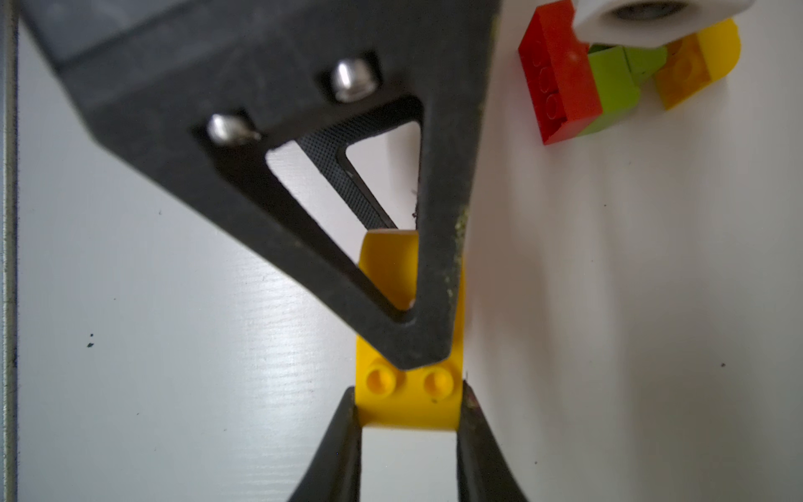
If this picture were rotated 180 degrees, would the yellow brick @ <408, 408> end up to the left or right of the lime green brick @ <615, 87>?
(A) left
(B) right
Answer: (B)
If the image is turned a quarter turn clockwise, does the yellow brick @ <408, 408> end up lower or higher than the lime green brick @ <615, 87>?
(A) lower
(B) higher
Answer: (B)
